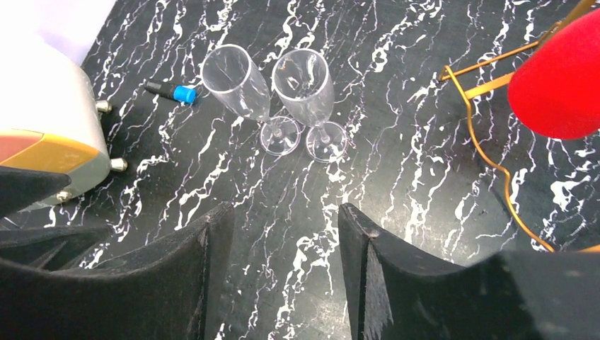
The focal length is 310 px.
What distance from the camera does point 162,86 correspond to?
0.56m

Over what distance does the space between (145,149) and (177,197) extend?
0.11 metres

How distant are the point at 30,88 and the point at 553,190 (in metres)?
0.70

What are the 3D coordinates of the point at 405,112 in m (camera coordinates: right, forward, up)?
(0.161, 0.470, 0.092)

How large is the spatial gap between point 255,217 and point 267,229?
0.03m

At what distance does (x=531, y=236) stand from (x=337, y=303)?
0.27 m

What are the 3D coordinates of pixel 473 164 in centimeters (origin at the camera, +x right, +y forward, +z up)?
(24.7, 43.5, 1.2)

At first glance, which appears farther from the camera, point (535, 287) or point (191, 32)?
point (191, 32)

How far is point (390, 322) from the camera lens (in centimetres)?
6.8

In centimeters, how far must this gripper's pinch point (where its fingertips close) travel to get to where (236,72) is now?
22.5

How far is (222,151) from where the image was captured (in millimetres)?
520

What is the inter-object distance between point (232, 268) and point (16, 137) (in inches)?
12.66

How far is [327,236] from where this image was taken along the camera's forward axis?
0.46 metres

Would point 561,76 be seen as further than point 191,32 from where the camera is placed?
No

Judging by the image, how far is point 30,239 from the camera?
21.2 cm

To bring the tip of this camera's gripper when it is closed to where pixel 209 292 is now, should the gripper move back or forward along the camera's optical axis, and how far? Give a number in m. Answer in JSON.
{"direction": "back", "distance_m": 0.043}

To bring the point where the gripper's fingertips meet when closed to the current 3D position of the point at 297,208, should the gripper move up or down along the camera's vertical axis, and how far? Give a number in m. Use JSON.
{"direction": "down", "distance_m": 0.037}

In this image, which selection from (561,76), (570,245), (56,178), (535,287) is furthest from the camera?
(570,245)

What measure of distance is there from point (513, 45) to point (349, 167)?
0.31m

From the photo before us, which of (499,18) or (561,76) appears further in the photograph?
(499,18)

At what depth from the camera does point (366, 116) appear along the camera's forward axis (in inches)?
18.95

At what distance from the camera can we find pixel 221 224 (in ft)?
0.40

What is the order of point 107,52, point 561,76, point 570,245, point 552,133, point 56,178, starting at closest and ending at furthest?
point 561,76, point 552,133, point 56,178, point 570,245, point 107,52

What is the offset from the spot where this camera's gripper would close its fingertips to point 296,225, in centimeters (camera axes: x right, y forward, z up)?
(0.1, 32.0, -6.2)

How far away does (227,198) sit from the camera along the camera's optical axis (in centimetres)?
50.1

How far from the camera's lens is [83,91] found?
19.03 inches

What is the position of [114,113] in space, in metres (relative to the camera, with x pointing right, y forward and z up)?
(-0.357, 0.583, 0.114)
